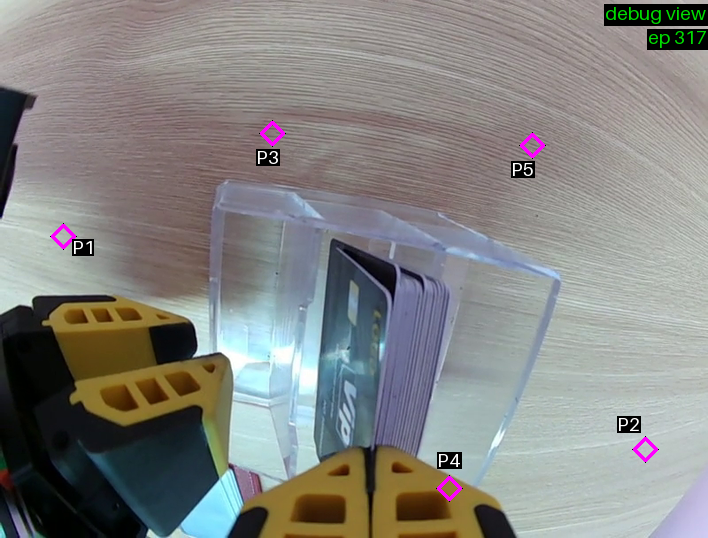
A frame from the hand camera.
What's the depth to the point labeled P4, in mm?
approximately 67 mm
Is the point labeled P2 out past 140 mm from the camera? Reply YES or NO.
YES
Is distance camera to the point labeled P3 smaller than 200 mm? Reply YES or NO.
YES
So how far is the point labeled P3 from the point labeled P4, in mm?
approximately 136 mm
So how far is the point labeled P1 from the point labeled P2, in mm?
approximately 415 mm
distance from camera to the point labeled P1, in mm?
approximately 149 mm
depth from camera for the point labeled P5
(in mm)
approximately 139 mm
